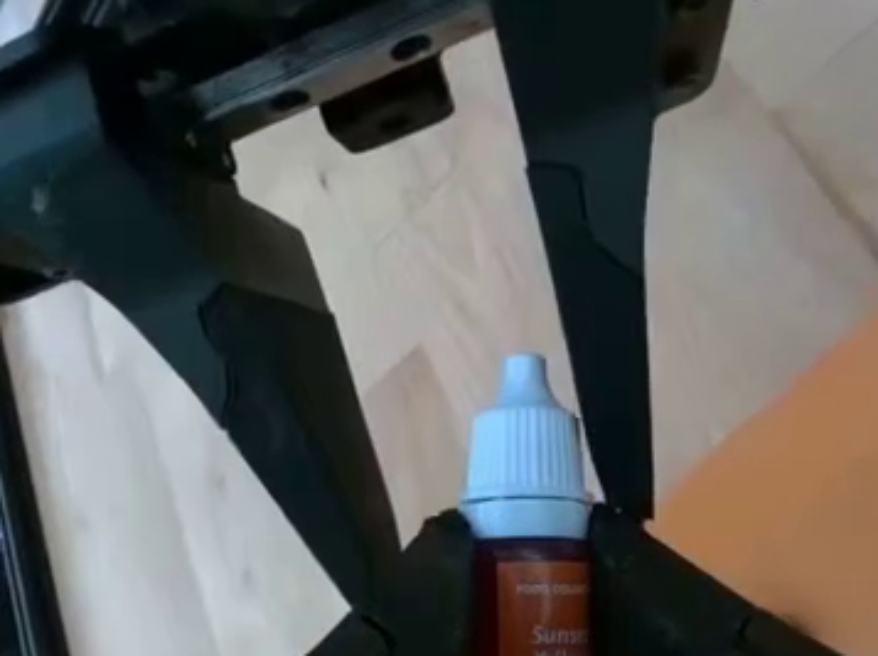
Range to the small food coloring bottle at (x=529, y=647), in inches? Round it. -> Approx. 4 in
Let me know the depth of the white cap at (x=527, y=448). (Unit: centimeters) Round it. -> Approx. 10 cm
